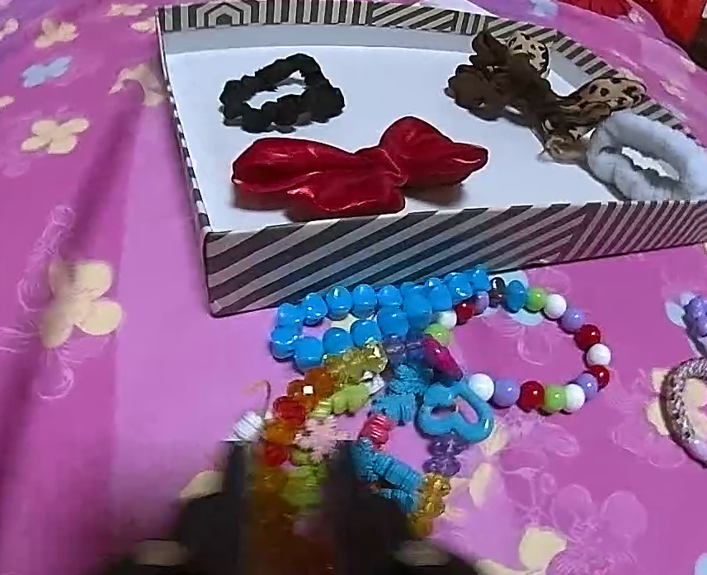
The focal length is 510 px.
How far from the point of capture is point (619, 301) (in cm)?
20.8

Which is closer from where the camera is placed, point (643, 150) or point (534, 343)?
point (534, 343)

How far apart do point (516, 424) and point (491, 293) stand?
0.05 meters

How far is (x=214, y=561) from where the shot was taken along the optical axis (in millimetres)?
73

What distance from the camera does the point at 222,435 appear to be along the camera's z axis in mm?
136

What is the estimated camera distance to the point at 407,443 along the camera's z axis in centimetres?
14.4

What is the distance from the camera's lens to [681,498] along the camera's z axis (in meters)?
0.15

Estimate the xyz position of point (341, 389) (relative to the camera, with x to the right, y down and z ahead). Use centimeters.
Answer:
(-0.3, 2.9, 14.2)

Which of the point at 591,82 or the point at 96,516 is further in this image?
the point at 591,82

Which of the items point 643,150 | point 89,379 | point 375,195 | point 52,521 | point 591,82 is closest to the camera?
point 52,521

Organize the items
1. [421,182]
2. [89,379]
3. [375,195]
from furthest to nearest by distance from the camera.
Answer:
[421,182] → [375,195] → [89,379]

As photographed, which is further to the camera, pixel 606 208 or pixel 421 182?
pixel 421 182

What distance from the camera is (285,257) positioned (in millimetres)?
150

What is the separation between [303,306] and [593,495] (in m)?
0.12

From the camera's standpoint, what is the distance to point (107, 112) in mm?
213

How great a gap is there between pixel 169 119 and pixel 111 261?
0.10 meters

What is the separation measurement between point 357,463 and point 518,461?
6.8 centimetres

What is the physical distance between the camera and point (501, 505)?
13.6 centimetres

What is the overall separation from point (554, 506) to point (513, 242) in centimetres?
9.6

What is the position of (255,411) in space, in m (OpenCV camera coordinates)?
(-0.028, 0.036, 0.143)

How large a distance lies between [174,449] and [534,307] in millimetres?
139

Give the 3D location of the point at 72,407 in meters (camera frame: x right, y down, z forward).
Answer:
(-0.083, 0.035, 0.131)

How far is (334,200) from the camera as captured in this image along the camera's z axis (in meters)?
0.18
